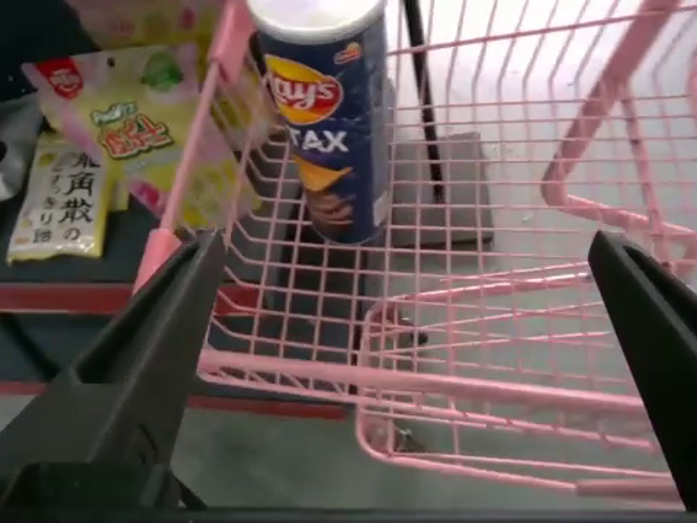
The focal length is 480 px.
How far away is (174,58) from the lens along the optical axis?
429mm

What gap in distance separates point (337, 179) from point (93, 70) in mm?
280

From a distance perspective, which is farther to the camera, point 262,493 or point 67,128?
point 262,493

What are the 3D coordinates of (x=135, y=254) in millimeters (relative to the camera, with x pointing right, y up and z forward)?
(-249, 7, 577)

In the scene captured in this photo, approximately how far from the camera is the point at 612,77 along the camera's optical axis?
0.517 m

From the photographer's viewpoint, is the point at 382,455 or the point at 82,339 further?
the point at 82,339

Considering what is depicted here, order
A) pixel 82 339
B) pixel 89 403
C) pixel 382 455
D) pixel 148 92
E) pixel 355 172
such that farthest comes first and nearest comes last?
pixel 82 339 > pixel 382 455 > pixel 148 92 > pixel 355 172 > pixel 89 403

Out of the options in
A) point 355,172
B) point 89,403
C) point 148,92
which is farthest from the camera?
point 148,92

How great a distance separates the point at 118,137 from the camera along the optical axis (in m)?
0.474

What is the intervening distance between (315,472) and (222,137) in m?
0.681

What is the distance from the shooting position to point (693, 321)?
0.292 ft

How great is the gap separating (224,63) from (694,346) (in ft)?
1.205

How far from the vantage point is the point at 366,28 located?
0.232m

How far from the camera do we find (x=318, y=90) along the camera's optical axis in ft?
0.862

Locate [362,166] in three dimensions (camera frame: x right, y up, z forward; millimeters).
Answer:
(10, 64, 326)

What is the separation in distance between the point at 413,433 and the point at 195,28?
0.719 metres

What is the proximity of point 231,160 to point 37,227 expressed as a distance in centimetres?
28.5

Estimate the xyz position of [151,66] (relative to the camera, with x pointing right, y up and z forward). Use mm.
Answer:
(-174, 174, 436)

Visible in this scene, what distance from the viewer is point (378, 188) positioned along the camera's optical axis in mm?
359

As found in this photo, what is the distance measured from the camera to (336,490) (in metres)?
0.887

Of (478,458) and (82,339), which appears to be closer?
(478,458)

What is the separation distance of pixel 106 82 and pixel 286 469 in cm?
74.6

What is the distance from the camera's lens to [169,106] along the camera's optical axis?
44.0 centimetres
